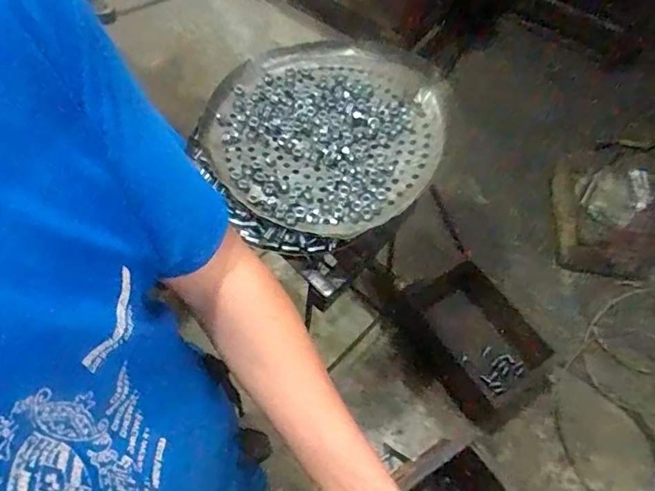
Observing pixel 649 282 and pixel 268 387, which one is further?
pixel 649 282

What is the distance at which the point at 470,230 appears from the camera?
1.857m

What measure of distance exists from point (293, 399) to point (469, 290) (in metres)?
1.138

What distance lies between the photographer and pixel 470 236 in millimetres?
1844

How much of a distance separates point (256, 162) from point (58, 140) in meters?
0.594

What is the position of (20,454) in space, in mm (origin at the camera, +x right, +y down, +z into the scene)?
(-138, 94, 224)

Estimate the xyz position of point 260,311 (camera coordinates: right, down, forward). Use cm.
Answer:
(-5.1, 5.0, 38.6)

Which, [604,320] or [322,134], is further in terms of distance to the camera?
[604,320]

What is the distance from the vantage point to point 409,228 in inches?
65.64

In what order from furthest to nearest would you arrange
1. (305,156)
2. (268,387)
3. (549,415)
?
(549,415) → (305,156) → (268,387)

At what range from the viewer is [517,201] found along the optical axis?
1825mm

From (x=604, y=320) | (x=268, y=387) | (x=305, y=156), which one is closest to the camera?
(x=268, y=387)

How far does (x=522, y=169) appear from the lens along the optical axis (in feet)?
6.122

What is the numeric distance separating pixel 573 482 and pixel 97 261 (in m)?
1.400

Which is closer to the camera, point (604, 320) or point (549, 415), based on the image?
point (549, 415)

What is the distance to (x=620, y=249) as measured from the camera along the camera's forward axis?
1.601m

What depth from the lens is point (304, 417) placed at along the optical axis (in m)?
0.384

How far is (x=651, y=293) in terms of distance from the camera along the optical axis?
1560 mm

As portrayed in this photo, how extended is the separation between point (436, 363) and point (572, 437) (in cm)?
37.8

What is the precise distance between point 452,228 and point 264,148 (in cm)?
99.9

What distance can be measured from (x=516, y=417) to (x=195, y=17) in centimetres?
188.3

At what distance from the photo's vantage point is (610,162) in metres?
1.727

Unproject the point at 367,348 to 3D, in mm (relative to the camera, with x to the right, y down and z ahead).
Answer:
(115, 293, 1470)
